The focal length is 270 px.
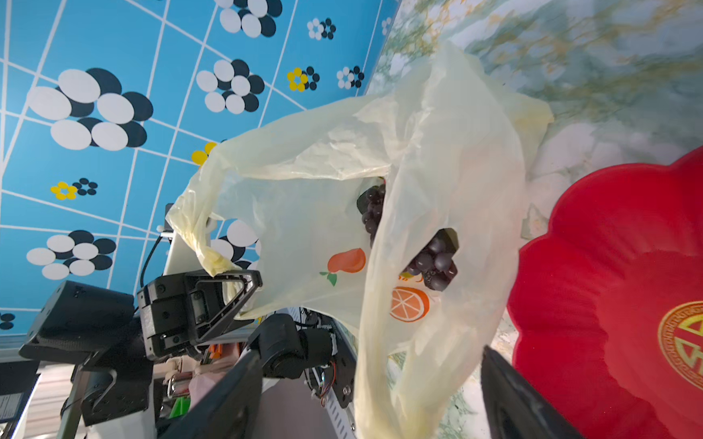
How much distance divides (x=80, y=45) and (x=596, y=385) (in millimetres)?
762

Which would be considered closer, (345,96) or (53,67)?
(53,67)

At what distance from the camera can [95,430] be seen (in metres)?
0.352

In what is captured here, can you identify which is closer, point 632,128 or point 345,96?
point 632,128

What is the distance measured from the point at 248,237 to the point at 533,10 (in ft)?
2.258

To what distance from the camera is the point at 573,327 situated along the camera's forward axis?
229 mm

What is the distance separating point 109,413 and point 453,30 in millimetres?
667

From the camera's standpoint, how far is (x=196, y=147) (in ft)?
1.865

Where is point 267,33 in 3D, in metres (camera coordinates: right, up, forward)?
(-0.165, 0.349, 0.537)

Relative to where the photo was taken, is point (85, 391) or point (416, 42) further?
point (416, 42)

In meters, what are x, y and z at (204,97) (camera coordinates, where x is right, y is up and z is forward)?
(-0.284, 0.225, 0.538)

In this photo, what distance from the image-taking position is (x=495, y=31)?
0.353 meters

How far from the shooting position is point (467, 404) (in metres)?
0.309

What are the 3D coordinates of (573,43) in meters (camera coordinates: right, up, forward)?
(0.244, 0.182, 0.273)

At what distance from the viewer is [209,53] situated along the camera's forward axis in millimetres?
512

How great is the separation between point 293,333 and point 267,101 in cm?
44.6

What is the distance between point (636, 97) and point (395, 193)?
0.902 feet

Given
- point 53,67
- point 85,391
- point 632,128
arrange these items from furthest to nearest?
point 53,67 > point 85,391 > point 632,128

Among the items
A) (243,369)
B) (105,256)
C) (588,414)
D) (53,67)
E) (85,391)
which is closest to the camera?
(243,369)

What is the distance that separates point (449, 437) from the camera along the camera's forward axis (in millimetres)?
321

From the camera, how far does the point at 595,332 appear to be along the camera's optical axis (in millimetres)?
222

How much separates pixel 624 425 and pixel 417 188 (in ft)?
0.784

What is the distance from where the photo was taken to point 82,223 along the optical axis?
54.5 cm
